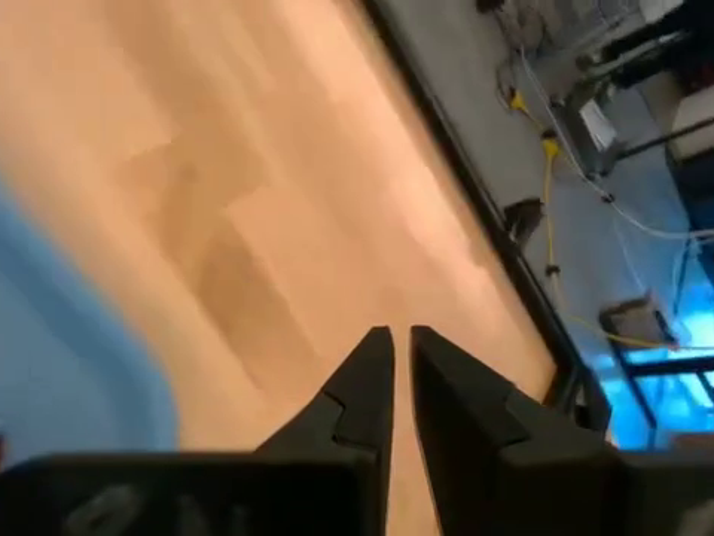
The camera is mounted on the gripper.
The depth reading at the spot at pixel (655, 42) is 2.44 m.
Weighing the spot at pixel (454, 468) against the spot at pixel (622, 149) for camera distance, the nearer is the spot at pixel (454, 468).
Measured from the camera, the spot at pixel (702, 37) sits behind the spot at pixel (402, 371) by 1.90 m.
